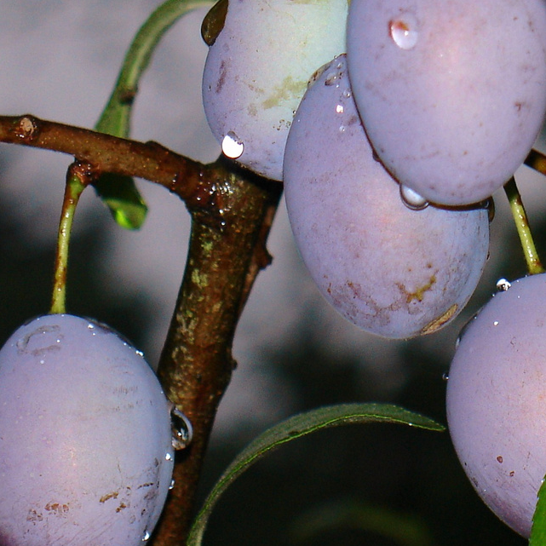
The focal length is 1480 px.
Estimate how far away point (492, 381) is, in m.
0.203
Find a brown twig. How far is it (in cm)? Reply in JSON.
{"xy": [74, 146], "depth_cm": 21.3}
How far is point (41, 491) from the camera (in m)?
0.206
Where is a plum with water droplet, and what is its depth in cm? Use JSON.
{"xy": [451, 50], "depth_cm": 17.5}
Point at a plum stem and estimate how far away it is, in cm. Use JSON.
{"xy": [64, 236], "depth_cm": 22.2}
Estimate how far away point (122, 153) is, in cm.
21.7
